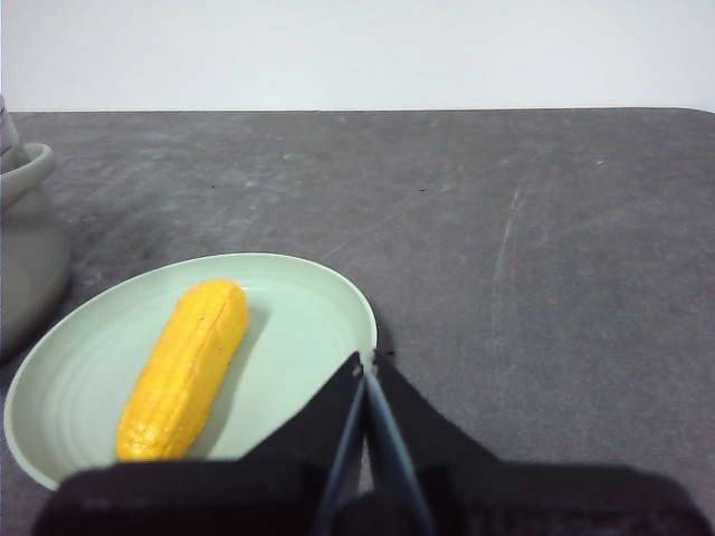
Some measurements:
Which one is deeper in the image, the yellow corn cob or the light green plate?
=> light green plate
